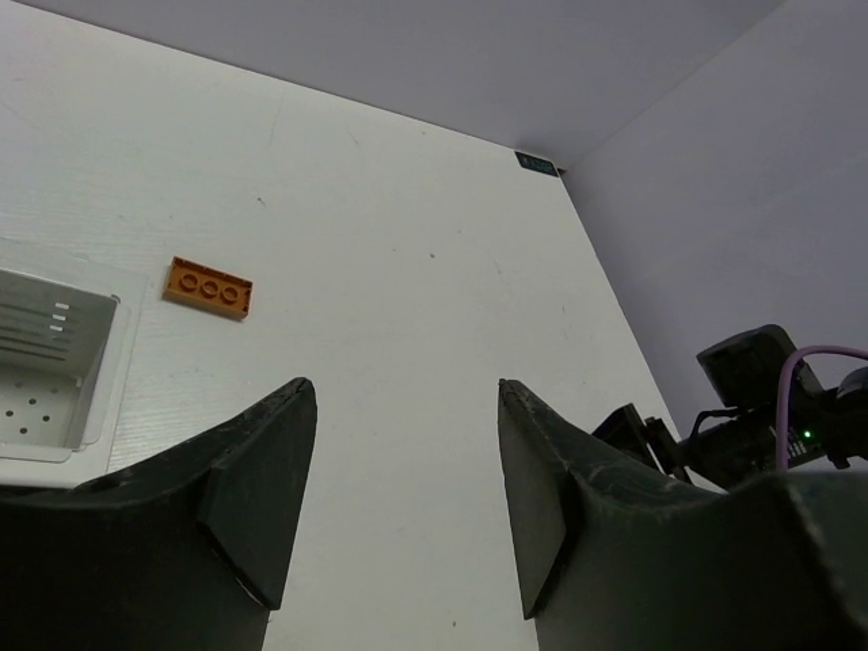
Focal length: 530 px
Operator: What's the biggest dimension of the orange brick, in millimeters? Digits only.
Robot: 64
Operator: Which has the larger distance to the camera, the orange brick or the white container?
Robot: orange brick
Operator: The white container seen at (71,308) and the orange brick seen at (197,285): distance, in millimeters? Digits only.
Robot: 157
